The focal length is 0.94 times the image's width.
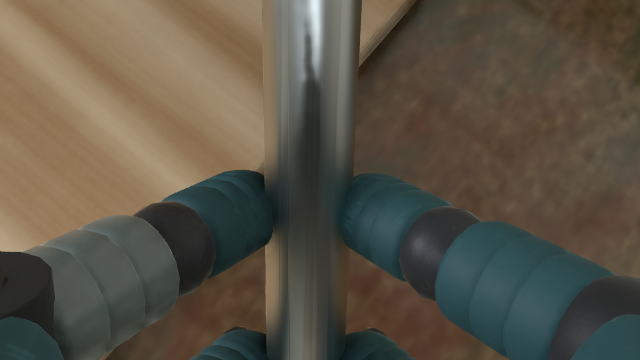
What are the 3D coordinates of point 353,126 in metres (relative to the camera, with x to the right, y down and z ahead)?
(0.006, -0.009, 0.107)

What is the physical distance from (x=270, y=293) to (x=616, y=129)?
0.249m

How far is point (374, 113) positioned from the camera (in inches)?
11.68

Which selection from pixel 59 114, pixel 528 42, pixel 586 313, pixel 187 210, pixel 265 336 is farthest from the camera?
pixel 528 42

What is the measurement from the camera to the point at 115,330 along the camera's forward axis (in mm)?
83

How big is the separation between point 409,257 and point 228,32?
209 mm

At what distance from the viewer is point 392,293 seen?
10.64 inches

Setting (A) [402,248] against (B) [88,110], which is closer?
(A) [402,248]

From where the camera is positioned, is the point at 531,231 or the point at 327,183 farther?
the point at 531,231

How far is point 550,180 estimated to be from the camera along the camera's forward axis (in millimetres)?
293

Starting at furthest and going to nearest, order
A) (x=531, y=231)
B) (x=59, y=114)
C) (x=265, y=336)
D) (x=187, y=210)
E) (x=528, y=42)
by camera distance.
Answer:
(x=528, y=42) > (x=531, y=231) > (x=59, y=114) > (x=265, y=336) > (x=187, y=210)

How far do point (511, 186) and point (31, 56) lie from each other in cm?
22.9

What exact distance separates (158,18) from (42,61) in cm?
5.5

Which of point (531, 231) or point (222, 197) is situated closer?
point (222, 197)

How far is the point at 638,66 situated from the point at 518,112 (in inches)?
2.88

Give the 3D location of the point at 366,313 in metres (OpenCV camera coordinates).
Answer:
(0.020, 0.059, 0.267)

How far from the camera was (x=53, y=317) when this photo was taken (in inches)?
2.99

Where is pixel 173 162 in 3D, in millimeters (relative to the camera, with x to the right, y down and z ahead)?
(-63, -8, 260)

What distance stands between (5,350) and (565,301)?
0.066m

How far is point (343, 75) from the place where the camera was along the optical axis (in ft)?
0.326

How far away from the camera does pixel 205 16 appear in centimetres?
28.3

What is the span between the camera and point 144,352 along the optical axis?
255 mm

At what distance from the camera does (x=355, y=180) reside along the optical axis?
113 millimetres
